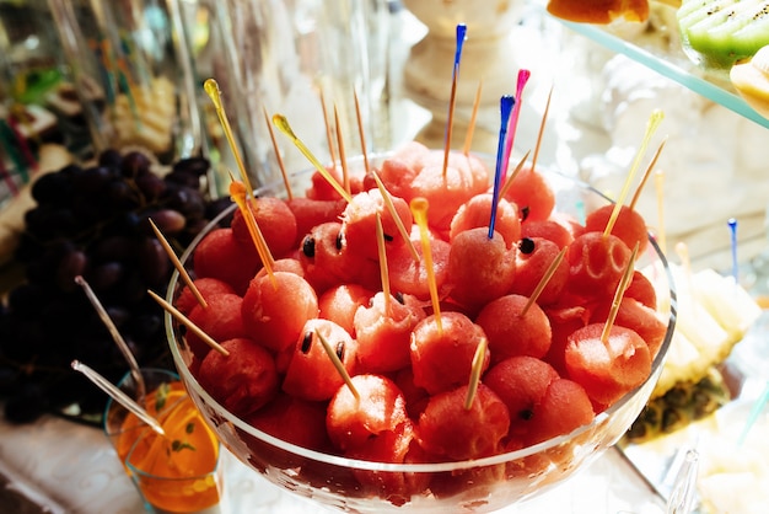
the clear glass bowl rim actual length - 157 millimeters.
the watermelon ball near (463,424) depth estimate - 320 millimeters.
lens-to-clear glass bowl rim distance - 316 millimeters.
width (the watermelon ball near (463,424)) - 30 millimeters.
